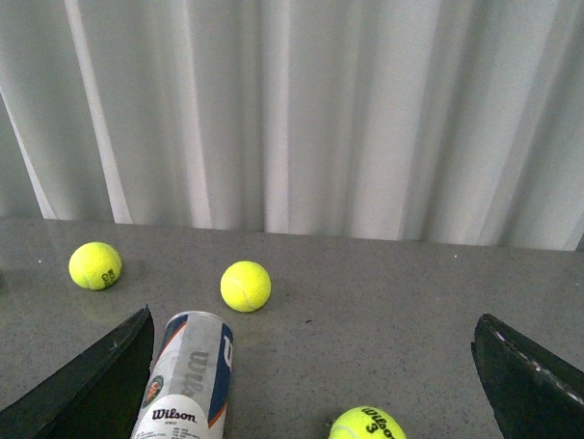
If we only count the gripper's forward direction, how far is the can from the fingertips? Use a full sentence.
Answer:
Along the tool axis, the can sits beyond the tool tip by 11.4 centimetres.
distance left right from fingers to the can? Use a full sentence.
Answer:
The sideways correction needed to align the end effector with the can is 8.5 centimetres to the left.
